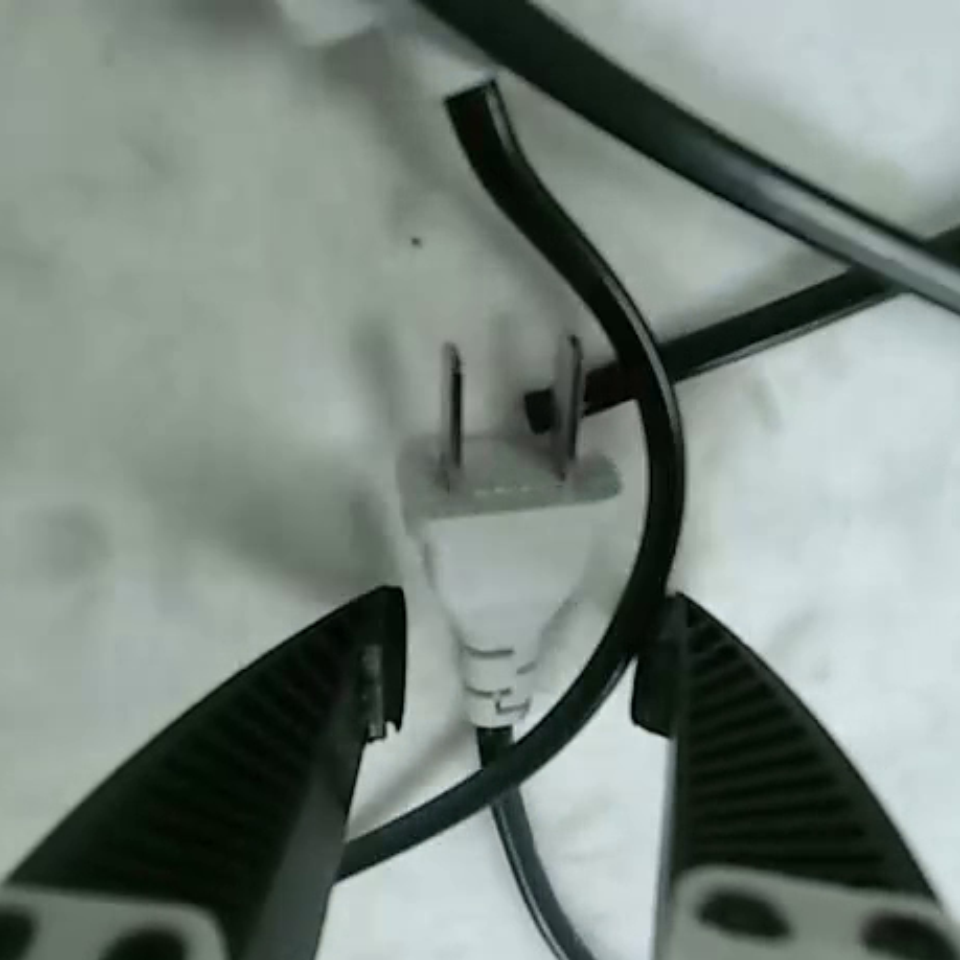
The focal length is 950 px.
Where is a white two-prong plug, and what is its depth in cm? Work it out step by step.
Position in the image: (503, 511)
Edges: (421, 552), (616, 494)
Size in the image = √((616 - 421)² + (552 - 494)²) = 203 px
Actual size ≈ 2.3 cm
Distance from the camera = focal length × actual size / size in the image = 950 × 2.3 / 203 = 10.8 cm
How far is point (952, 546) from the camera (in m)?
0.119
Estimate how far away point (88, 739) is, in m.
0.138
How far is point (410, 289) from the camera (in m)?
0.106
